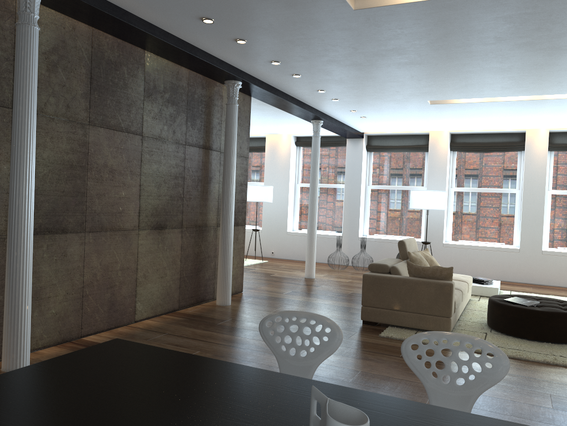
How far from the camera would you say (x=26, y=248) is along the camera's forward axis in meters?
3.72

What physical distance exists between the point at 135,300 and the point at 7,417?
401 centimetres

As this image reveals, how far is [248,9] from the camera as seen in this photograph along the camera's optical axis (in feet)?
13.8

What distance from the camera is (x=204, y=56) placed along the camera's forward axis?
543cm

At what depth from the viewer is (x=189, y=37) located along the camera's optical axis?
5016mm

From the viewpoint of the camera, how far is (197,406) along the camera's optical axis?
4.88 feet

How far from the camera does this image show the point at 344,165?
11.6 m

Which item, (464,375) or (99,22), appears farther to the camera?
(99,22)

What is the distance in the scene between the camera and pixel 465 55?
5.16 m

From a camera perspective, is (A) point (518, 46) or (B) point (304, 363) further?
(A) point (518, 46)

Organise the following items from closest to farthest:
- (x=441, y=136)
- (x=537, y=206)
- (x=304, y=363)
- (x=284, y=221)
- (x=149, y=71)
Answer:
(x=304, y=363) < (x=149, y=71) < (x=537, y=206) < (x=441, y=136) < (x=284, y=221)

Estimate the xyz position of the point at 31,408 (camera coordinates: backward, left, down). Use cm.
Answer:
(-142, 73, 57)

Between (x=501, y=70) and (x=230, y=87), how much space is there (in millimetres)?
3272

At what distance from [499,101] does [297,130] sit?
15.4 ft

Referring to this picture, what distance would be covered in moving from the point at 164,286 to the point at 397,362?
9.12ft

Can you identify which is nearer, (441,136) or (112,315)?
(112,315)

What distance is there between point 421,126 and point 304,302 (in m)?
4.84

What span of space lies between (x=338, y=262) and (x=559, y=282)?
4.45 meters

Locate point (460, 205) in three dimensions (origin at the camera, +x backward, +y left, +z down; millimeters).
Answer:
(-10473, -3773, -159)

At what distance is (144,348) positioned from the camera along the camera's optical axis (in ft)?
6.69

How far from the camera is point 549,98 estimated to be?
6.95m

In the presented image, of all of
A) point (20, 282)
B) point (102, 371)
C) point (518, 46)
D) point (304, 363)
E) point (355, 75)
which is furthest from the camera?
point (355, 75)

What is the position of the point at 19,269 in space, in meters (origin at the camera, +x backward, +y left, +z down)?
(-3.69, 1.99, 0.42)
